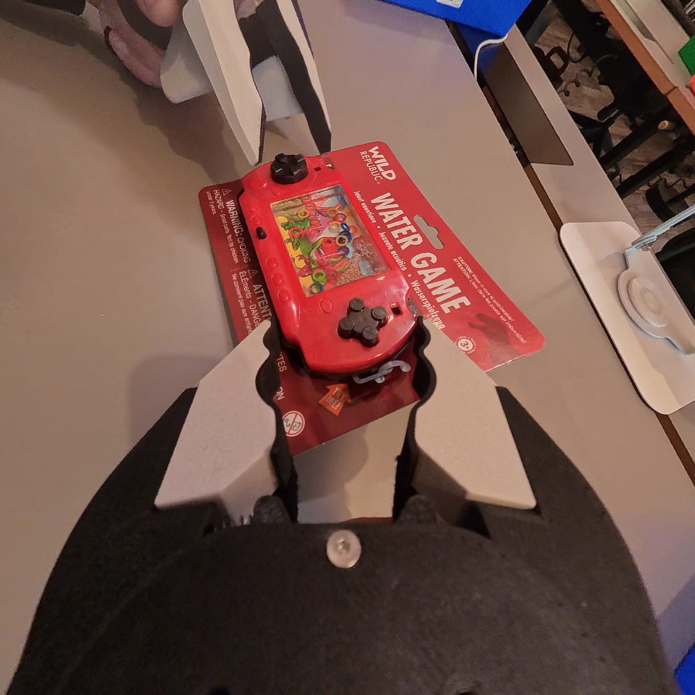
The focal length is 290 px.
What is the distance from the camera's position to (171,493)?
0.201 feet

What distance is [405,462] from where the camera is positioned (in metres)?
0.192

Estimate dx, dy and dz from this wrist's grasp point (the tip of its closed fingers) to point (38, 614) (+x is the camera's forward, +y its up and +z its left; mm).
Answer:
(-107, -57, 49)

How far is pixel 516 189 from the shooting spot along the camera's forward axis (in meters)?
0.337

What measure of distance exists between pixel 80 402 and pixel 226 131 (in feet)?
0.716

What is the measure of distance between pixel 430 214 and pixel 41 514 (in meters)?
0.257

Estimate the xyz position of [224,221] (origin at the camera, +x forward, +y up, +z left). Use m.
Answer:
(0.193, 0.083, 0.081)

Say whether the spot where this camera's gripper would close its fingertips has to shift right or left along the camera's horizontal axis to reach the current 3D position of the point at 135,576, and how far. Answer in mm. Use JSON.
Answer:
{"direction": "left", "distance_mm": 36}

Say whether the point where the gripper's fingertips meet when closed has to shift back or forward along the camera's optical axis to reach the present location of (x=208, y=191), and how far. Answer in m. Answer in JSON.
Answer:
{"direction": "forward", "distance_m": 0.050}

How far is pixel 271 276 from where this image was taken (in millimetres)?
146

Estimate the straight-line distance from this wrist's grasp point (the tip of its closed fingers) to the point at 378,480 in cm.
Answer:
10.5

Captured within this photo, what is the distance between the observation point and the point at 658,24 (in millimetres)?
1264

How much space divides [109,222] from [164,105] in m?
0.113

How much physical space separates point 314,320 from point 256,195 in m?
0.092

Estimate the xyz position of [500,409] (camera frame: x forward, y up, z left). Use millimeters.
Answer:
(82, -18, -43)

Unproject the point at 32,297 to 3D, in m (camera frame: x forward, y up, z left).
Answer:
(0.155, 0.027, 0.168)

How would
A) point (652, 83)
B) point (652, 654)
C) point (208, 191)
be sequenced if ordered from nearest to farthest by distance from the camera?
point (652, 654)
point (208, 191)
point (652, 83)

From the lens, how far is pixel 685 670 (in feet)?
0.662

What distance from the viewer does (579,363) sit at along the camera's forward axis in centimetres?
27.8

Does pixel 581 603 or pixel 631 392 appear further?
pixel 631 392

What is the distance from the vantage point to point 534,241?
31.6 cm

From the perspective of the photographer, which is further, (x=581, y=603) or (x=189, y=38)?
(x=189, y=38)

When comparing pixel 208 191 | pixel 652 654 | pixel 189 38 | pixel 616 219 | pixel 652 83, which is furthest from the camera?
pixel 652 83

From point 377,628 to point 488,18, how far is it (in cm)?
67.0

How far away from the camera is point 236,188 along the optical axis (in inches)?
8.06

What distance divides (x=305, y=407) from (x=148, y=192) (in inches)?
7.21

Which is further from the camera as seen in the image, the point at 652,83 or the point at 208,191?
the point at 652,83
